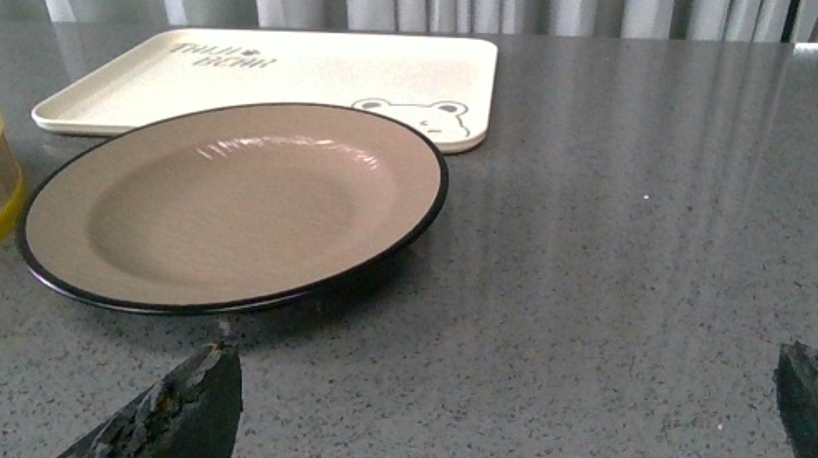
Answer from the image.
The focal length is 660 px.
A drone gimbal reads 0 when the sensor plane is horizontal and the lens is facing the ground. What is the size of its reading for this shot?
58°
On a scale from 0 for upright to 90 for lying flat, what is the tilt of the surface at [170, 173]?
60°
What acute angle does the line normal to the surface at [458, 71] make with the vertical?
1°
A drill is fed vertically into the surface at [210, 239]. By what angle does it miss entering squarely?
4°
